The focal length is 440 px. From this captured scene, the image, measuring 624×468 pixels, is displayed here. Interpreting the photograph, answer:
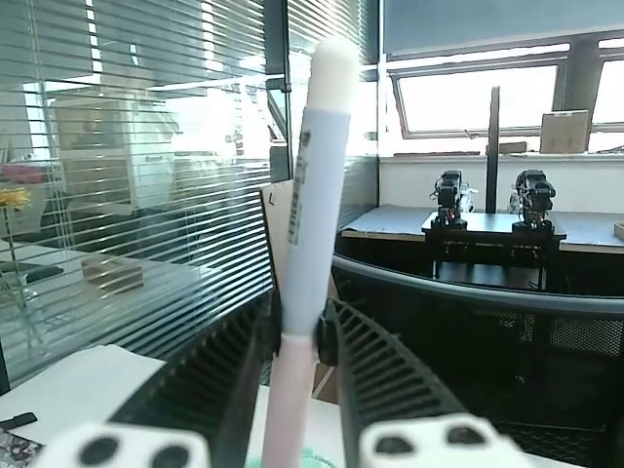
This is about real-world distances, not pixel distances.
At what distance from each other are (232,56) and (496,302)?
35.55 inches

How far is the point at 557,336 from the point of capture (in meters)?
0.554

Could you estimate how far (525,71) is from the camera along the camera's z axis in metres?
1.673

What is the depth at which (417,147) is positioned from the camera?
1.867 metres

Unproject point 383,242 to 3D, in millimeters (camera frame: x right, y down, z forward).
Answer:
(213, 27, 1529)

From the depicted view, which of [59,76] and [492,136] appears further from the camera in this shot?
[492,136]

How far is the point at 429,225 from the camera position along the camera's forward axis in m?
1.227

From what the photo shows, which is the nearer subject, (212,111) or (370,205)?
(212,111)

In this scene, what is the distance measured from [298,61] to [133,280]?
80.4 cm

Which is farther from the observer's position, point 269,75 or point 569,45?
point 569,45

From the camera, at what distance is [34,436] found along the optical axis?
1.902 feet

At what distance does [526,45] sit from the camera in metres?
1.623

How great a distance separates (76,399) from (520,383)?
2.135 ft

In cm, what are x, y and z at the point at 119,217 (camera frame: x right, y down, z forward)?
(-40.5, -3.3, 88.1)

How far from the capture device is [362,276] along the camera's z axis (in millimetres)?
626

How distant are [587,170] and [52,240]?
1.784m

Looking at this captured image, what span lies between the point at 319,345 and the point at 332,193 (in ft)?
0.150

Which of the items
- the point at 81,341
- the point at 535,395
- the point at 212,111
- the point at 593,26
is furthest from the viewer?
the point at 593,26

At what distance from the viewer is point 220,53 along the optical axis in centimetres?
108.1

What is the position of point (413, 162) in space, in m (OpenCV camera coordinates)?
(0.390, -0.308, 1.878)

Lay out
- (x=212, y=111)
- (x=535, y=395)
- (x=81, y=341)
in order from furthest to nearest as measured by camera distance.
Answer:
(x=212, y=111)
(x=81, y=341)
(x=535, y=395)

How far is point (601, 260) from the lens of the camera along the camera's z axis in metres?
1.463

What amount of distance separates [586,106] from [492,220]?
744 mm
